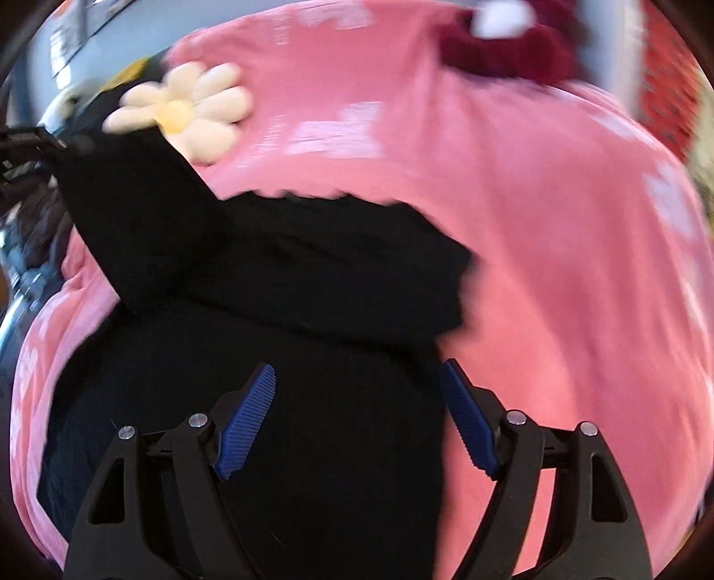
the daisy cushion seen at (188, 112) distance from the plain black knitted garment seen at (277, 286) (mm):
819
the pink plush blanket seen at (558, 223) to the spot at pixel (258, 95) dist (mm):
858
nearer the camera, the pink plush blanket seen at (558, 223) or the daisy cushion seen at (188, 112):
pink plush blanket
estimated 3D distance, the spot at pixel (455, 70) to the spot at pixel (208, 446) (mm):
889
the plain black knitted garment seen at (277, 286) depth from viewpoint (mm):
233
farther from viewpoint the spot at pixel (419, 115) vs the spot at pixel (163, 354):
spot at pixel (419, 115)
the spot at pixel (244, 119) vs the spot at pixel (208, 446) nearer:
spot at pixel (208, 446)
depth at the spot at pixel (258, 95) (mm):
659
